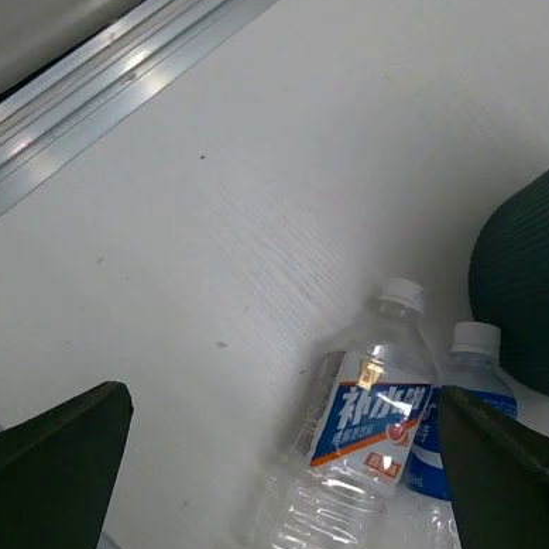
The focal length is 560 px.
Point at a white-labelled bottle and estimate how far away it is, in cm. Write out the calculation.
Position in the image: (340, 473)
Edges: (305, 420), (407, 456)
Apparent span = √((407 - 305)² + (456 - 420)²) = 108 px
Actual span ≈ 6.3 cm
Distance = focal length × actual span / apparent span = 560 × 6.3 / 108 = 32.7 cm
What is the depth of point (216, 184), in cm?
37.8
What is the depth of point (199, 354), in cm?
36.5
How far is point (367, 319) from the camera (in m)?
0.39
